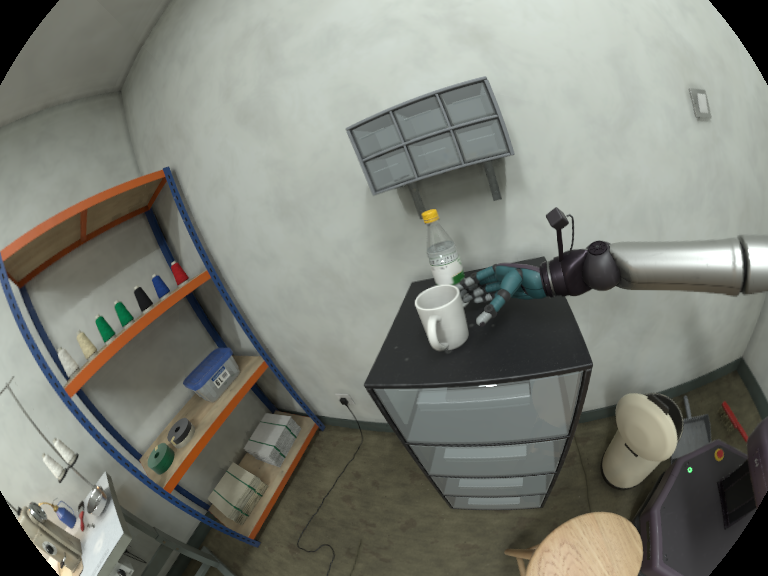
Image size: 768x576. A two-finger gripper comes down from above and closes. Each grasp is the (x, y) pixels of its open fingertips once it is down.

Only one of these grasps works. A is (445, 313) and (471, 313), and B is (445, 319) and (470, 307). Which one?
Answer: A

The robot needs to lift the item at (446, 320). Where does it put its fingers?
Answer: [[424, 333], [469, 308]]

